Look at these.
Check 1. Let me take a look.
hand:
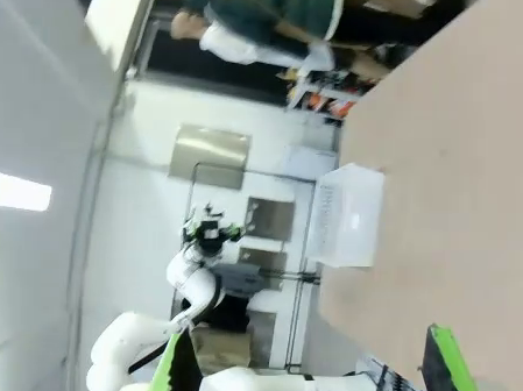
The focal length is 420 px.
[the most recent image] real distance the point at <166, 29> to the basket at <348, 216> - 3.98 metres
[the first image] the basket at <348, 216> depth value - 0.80 metres
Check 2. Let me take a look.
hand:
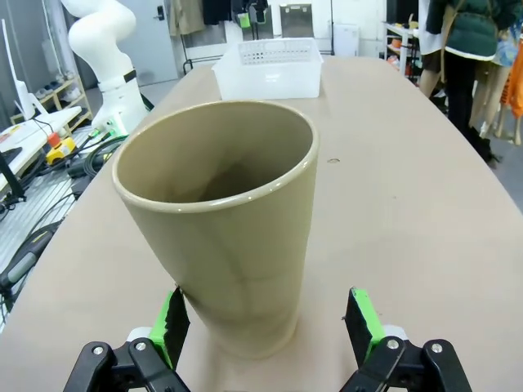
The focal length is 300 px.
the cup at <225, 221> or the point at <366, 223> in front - the cup at <225, 221>
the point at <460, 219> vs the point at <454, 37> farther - the point at <454, 37>
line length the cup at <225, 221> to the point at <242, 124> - 0.08 metres
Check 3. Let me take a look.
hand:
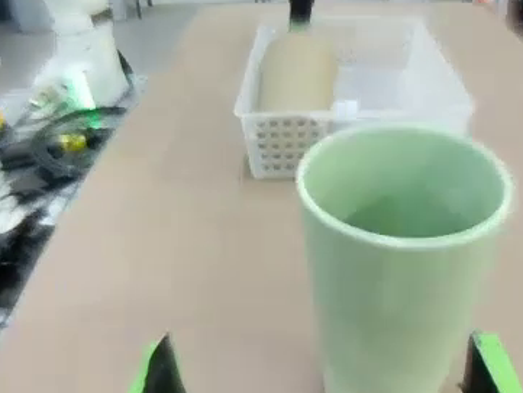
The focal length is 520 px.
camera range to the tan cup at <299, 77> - 0.49 metres
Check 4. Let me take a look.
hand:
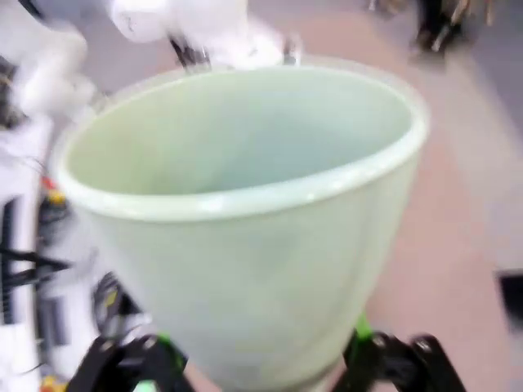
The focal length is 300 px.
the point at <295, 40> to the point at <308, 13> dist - 0.12 metres
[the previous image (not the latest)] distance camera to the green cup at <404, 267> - 0.18 metres
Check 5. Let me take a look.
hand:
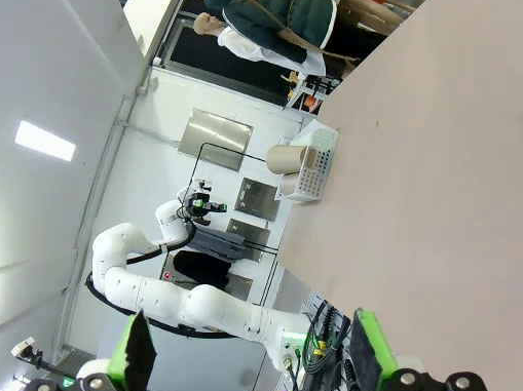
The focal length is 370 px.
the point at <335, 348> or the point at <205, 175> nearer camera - the point at <335, 348>
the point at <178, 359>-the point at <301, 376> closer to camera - the point at <301, 376>
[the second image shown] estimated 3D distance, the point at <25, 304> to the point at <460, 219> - 0.48 metres
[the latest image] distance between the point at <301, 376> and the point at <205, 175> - 3.44 metres
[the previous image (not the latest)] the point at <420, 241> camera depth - 0.43 metres
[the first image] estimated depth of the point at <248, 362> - 3.77 metres
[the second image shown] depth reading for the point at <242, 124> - 0.15 metres
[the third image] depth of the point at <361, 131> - 0.23 metres
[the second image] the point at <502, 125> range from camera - 1.91 metres
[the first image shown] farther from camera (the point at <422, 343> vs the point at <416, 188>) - the point at <416, 188>
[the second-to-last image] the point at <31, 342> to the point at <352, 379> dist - 0.95 metres
